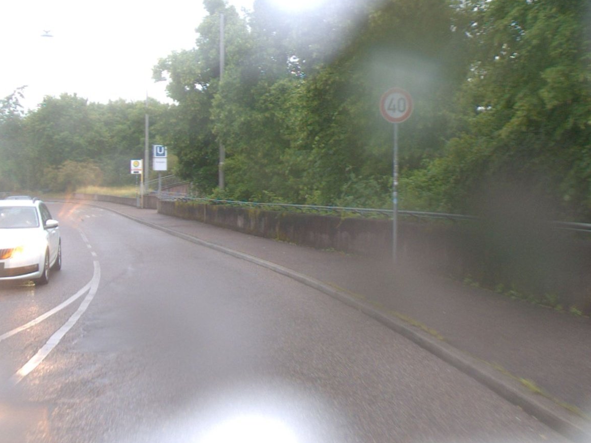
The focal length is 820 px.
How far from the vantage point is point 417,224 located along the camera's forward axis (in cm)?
1502

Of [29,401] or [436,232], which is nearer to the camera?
[29,401]

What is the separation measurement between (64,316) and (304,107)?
38.4 feet

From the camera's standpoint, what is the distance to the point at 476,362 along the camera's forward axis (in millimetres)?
7179

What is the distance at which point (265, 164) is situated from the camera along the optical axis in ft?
94.8

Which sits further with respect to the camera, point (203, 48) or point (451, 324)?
point (203, 48)

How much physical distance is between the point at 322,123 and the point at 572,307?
12.9m

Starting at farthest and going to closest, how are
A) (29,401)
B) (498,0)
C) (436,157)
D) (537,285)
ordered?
(436,157)
(498,0)
(537,285)
(29,401)

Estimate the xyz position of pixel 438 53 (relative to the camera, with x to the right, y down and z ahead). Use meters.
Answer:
(2.55, -2.84, 14.39)

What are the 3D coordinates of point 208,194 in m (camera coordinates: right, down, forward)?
(-4.12, -1.23, 38.94)

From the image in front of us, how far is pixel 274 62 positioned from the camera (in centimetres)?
2951

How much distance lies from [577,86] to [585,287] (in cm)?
270

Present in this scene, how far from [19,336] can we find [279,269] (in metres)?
6.86

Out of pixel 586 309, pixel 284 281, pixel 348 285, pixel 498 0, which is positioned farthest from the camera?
pixel 284 281

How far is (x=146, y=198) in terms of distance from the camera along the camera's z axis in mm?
60179

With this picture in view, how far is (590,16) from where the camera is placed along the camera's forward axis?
11.0m

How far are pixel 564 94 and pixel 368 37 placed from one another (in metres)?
9.72

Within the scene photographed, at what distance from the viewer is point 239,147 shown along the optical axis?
32158 millimetres

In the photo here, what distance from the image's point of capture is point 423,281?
13.2 metres

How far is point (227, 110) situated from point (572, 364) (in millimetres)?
24139

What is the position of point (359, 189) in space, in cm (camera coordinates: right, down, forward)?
(144, -69, 1854)

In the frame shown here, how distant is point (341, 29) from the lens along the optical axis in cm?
1990

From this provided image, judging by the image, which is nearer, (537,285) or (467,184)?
(537,285)
